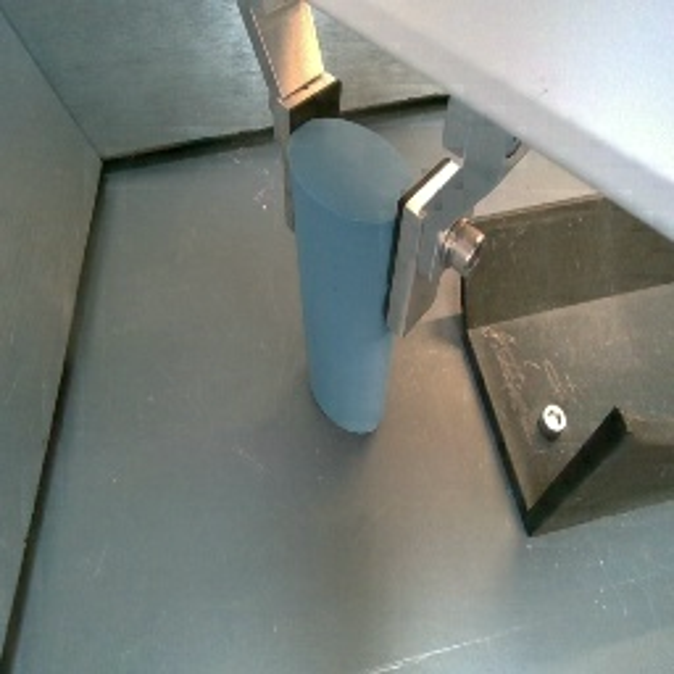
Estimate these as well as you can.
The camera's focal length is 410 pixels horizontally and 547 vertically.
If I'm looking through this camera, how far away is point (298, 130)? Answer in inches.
5.4
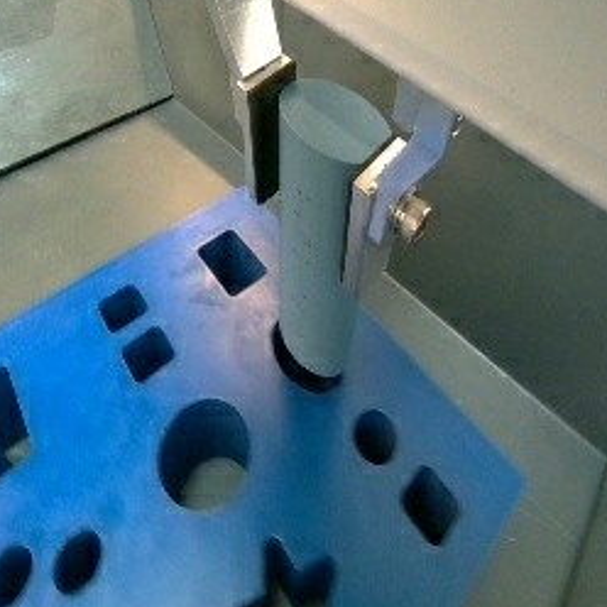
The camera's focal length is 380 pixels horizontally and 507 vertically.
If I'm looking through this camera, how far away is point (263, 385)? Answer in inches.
7.9
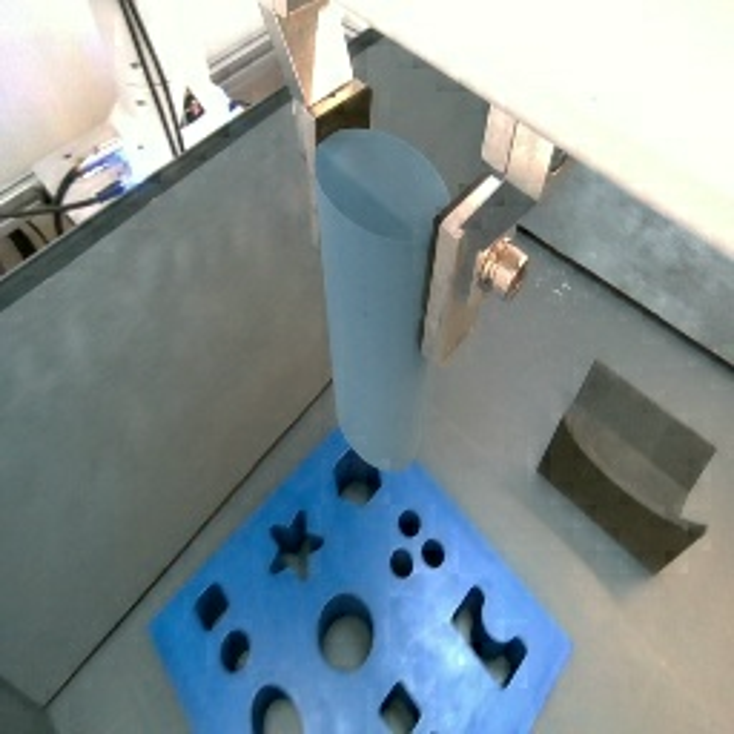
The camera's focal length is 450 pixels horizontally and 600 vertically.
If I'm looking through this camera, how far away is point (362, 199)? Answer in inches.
4.8
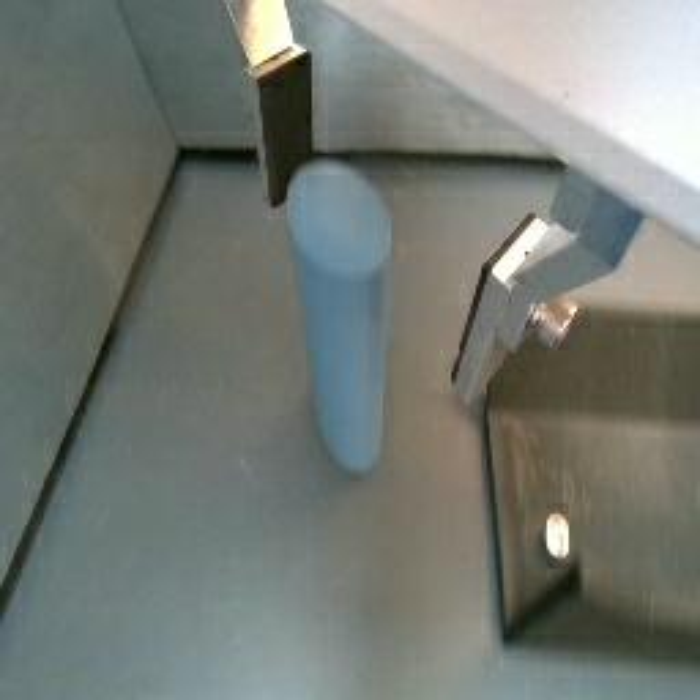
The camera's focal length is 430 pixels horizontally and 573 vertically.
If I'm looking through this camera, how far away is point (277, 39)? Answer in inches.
5.4
